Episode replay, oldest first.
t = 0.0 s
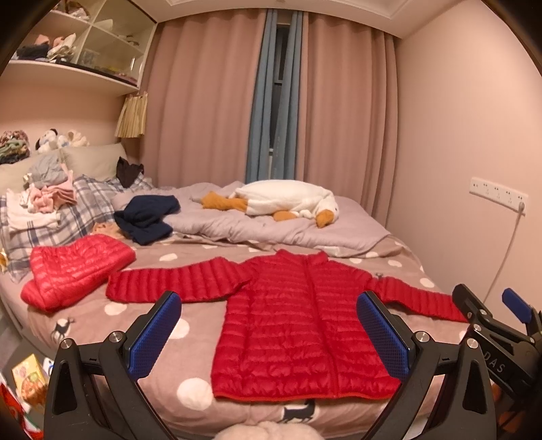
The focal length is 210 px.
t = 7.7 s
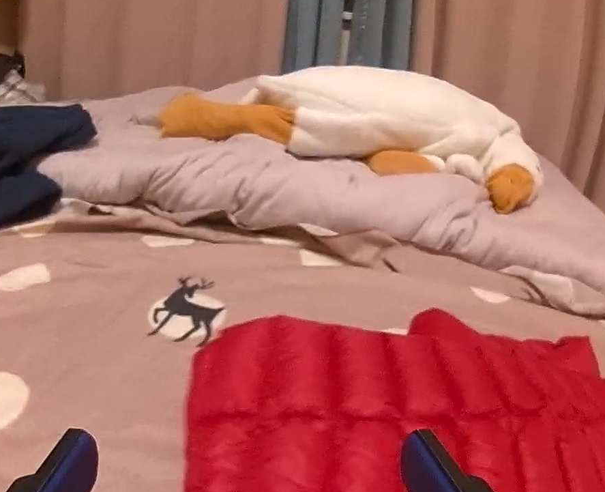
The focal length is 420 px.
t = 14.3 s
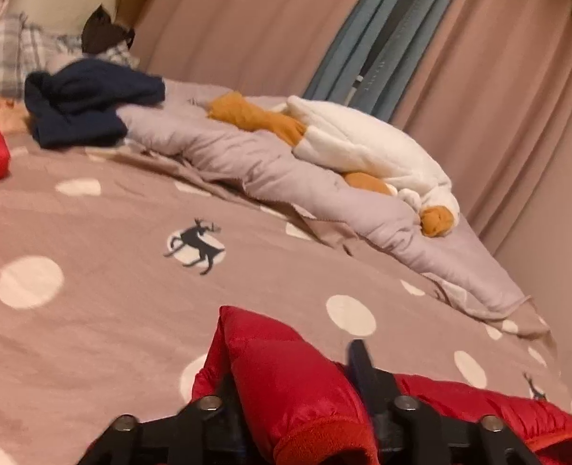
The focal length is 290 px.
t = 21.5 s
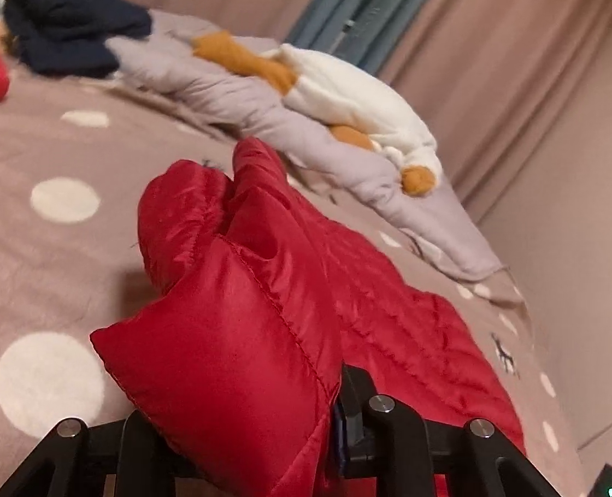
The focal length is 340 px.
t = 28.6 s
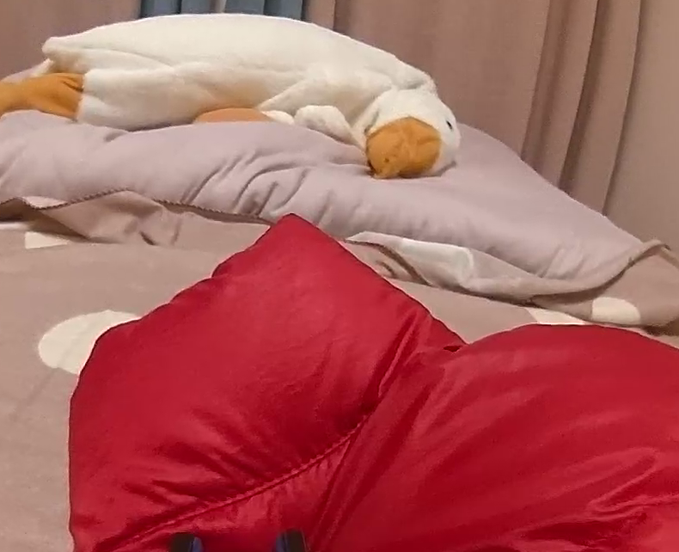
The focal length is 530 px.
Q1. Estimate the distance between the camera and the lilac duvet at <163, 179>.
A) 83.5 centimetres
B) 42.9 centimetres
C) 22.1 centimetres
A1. B

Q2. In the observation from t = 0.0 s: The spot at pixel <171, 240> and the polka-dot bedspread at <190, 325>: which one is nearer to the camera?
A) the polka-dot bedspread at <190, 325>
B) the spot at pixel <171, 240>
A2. A

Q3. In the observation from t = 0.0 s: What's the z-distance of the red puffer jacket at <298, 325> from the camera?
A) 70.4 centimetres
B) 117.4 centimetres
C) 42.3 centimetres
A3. C

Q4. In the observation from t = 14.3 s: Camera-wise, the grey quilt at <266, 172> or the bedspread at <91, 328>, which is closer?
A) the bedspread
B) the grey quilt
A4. A

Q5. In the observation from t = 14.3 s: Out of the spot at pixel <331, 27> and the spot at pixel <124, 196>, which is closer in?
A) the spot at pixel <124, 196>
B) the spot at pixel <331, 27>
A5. A

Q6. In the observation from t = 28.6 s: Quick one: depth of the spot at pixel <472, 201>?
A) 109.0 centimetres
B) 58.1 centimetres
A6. B

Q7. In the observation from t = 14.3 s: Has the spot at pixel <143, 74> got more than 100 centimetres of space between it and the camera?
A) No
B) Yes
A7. A

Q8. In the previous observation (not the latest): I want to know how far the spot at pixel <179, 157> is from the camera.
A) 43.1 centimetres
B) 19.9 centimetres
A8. A

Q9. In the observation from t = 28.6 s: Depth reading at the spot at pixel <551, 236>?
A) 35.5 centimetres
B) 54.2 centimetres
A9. B

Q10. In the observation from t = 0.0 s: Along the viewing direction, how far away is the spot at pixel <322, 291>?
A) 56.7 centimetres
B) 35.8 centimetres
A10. A

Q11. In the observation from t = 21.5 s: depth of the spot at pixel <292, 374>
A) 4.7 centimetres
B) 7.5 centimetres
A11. B

